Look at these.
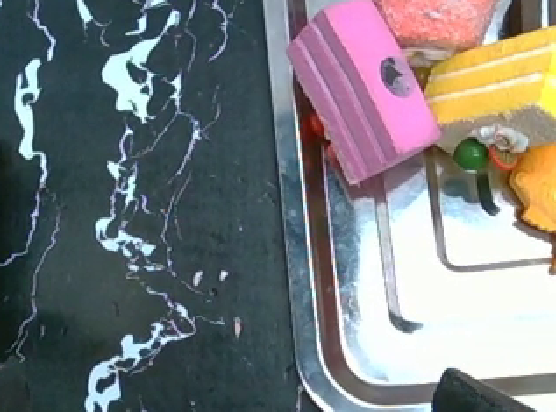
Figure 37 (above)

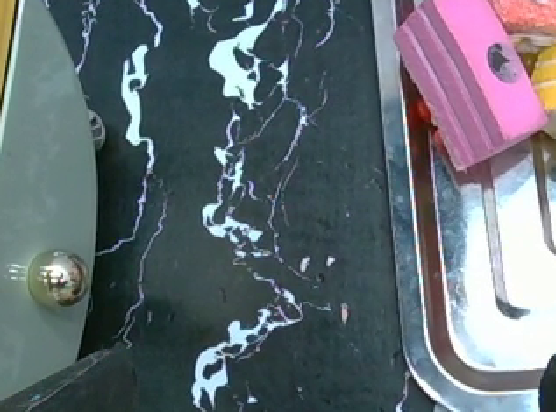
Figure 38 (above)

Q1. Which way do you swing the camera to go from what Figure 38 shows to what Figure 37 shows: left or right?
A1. right

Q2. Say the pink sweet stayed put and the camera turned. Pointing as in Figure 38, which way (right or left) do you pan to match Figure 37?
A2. right

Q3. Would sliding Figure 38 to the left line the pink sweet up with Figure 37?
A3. yes

